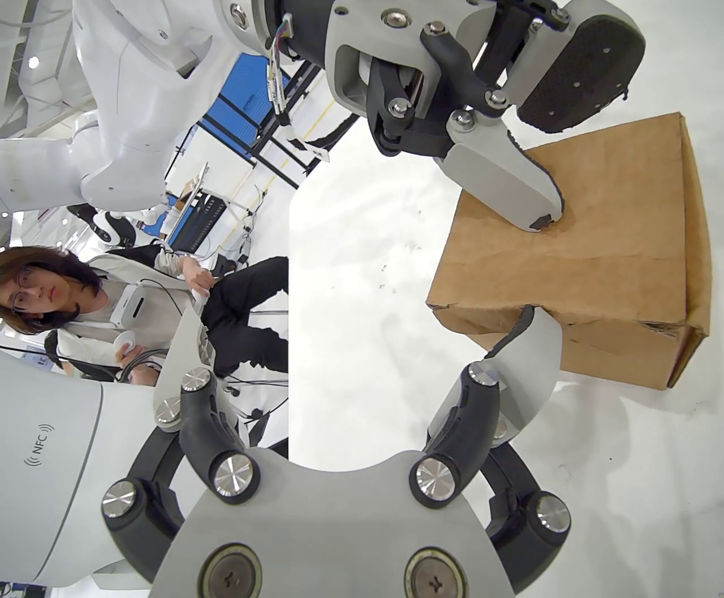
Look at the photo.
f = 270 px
Input: Find the depth of the point at (509, 381).
Output: 7.3 centimetres
Input: Find the depth of the point at (410, 182).
Output: 30.5 centimetres
Input: Find the depth of the point at (438, 364).
Output: 19.2 centimetres
Input: Find the depth of the point at (355, 210).
Output: 36.7 centimetres
Input: Find the depth of the point at (389, 426).
Output: 19.9 centimetres
